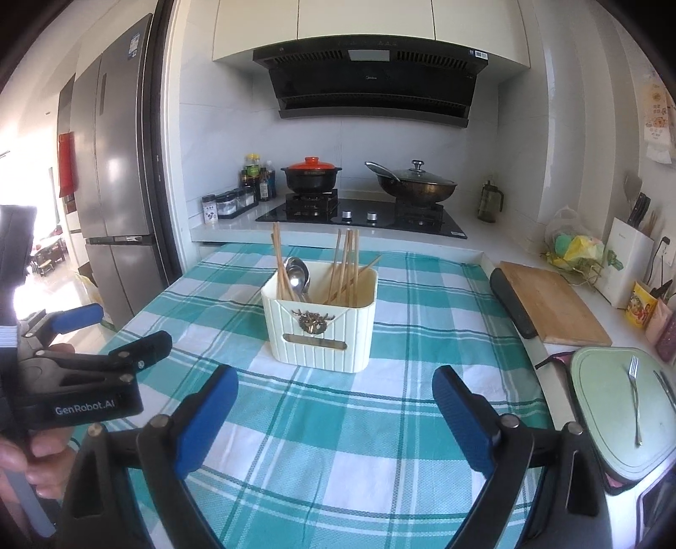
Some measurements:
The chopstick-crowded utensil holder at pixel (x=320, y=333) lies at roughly 36cm from the camera.
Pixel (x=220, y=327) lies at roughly 48cm from the camera.
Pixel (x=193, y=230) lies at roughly 87cm from the camera.
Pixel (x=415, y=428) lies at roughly 30cm from the camera.
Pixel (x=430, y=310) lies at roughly 53cm from the camera.
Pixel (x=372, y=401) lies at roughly 34cm from the camera.
